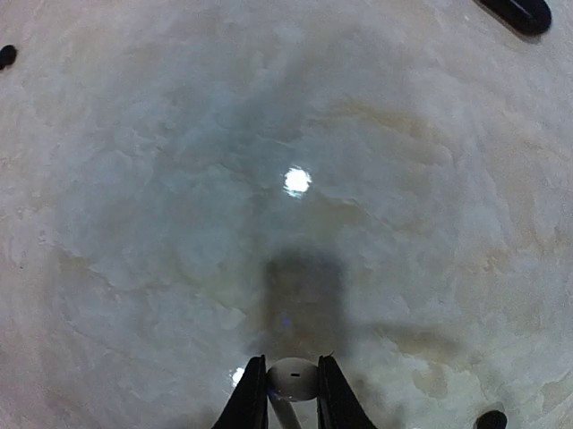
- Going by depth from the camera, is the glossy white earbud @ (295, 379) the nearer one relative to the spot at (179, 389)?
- yes
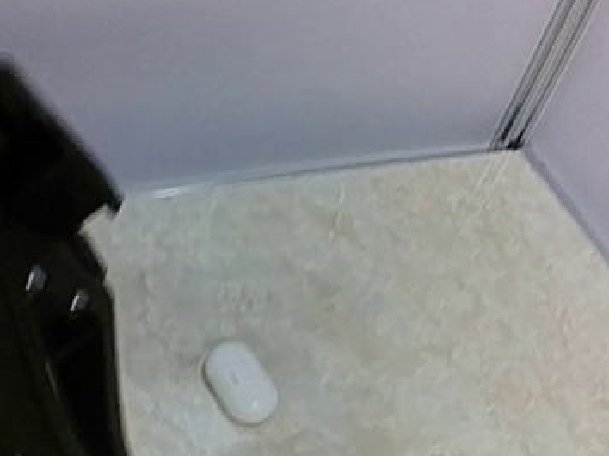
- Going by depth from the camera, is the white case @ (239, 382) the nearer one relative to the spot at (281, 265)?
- yes
